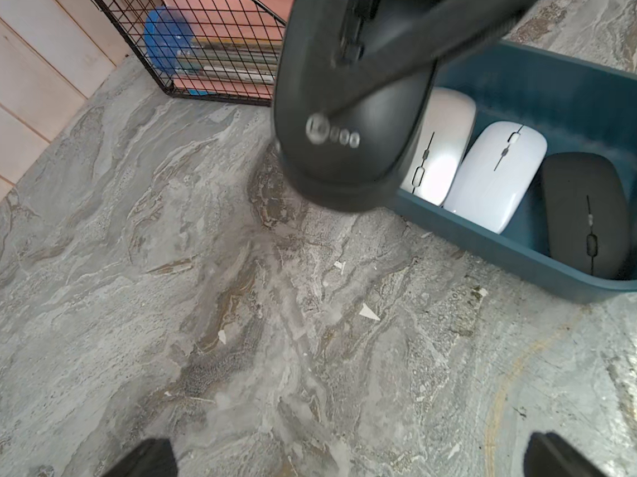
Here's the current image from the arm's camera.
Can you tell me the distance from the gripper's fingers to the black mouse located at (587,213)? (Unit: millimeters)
roughly 268 millimeters
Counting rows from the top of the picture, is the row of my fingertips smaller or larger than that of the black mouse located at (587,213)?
The row number is larger for the fingertips.
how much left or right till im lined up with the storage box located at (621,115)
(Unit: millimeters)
Something like 221 millimeters to the right.
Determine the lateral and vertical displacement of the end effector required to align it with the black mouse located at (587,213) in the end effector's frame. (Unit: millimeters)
Move the gripper 180 millimeters to the right and 25 millimeters down.
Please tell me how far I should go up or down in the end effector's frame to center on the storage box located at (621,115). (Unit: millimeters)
The TCP, moving up or down in the gripper's own frame to center on the storage box located at (621,115), needs to go 32 millimeters up.
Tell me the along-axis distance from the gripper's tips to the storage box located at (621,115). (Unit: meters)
Around 0.25 meters to go.
